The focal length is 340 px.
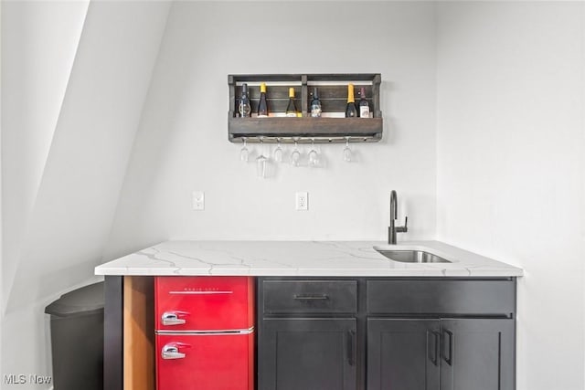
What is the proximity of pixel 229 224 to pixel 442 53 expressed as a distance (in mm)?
1592

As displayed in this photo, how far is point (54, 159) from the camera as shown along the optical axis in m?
1.43

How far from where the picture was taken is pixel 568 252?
106 centimetres

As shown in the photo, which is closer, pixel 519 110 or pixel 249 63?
pixel 519 110

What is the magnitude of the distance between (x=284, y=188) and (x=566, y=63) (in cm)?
140

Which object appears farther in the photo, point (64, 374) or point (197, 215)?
point (197, 215)

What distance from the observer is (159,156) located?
2064mm

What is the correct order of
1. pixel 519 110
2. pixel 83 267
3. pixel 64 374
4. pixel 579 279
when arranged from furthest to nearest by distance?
1. pixel 83 267
2. pixel 64 374
3. pixel 519 110
4. pixel 579 279

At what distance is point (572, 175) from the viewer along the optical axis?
41.1 inches

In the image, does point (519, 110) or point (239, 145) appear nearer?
point (519, 110)

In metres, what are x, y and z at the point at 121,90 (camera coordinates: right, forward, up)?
(-0.88, 1.76, 0.53)

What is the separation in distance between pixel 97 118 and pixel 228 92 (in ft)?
2.37

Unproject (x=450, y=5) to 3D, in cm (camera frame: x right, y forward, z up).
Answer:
(85, 186, 103)

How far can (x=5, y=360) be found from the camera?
1.45m

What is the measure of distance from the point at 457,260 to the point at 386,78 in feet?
3.77

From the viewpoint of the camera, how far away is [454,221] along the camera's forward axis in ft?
6.10

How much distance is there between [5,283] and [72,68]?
928mm

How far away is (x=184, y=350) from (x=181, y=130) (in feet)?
4.09

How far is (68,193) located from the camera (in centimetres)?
158

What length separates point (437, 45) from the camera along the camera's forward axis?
205cm

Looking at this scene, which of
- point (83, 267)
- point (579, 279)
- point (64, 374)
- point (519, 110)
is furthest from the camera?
point (83, 267)

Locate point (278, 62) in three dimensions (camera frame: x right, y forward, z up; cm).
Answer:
(-8, 206, 79)

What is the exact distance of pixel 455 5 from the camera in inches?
70.7
